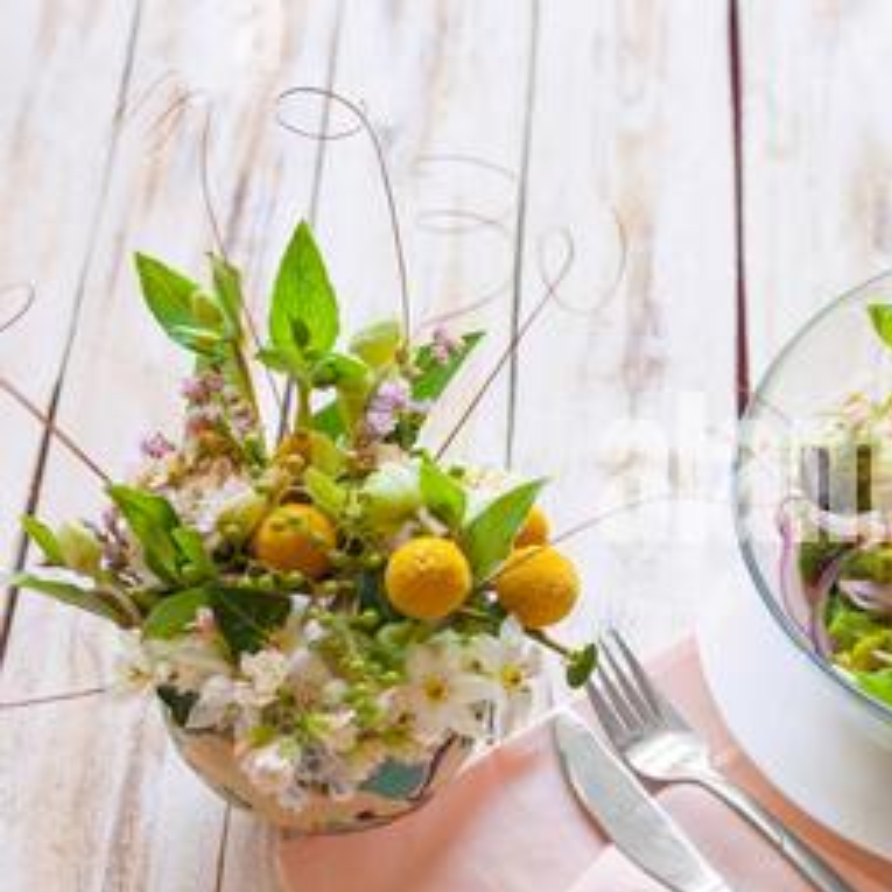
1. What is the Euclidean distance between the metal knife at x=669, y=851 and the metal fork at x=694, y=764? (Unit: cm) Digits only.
3.4
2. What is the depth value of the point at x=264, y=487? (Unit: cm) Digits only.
88.8
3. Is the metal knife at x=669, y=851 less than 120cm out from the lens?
yes
